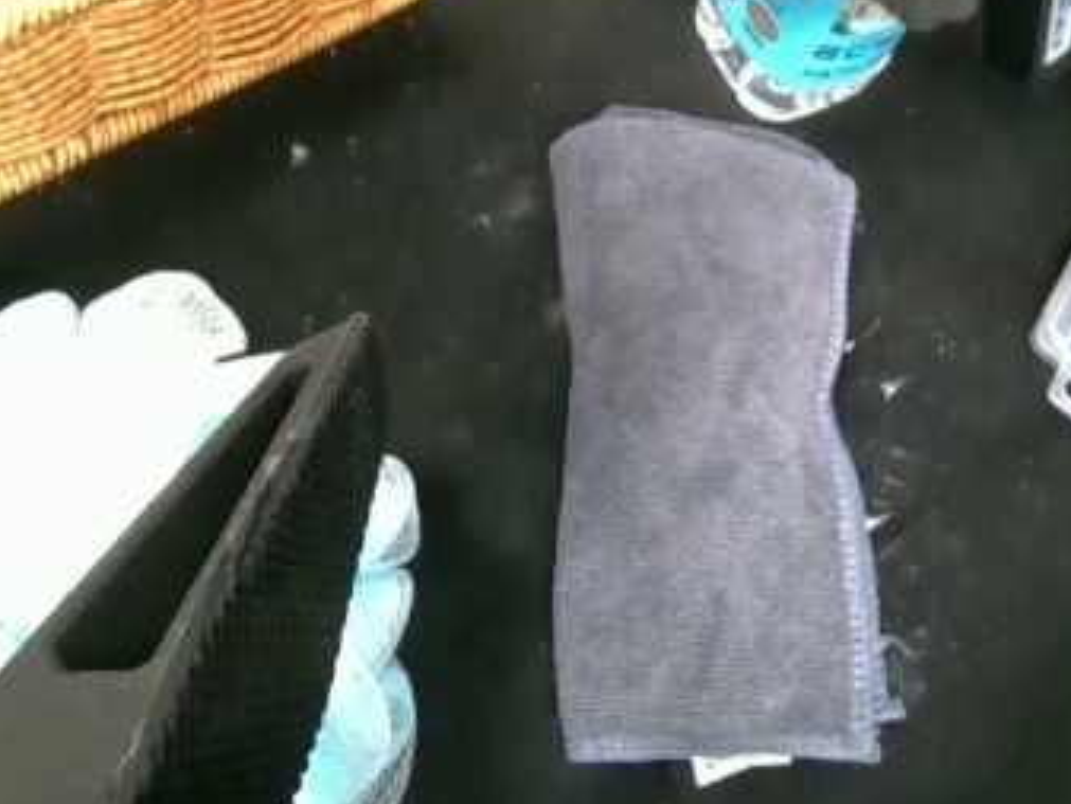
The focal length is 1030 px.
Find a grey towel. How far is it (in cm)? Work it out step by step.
Location: (719, 662)
Edge pixels: (722, 124), (726, 753)
Apparent size = sqrt((726 - 722)^2 + (753 - 124)^2) = 629 px
True size: about 17.2 cm
Depth = focal length * true size / apparent size = 1030 * 17.2 / 629 = 28.2 cm
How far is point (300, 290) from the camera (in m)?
0.288
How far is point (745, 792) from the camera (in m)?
0.274
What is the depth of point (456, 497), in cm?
28.1
